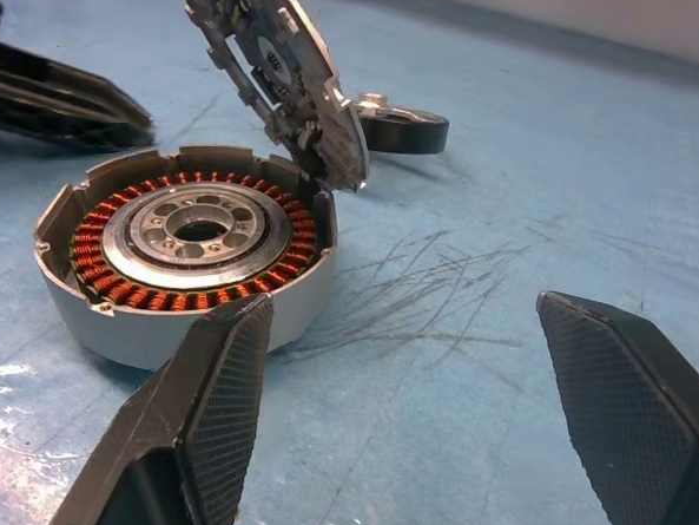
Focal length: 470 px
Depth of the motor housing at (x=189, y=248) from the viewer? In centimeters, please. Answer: About 15.0cm.
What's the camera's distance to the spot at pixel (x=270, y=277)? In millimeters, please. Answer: It's 147mm away.
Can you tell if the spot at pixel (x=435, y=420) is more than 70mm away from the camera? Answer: yes
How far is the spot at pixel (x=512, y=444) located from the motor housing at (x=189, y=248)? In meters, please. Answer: That's roughly 0.118m.
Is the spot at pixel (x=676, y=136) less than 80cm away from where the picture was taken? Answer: yes
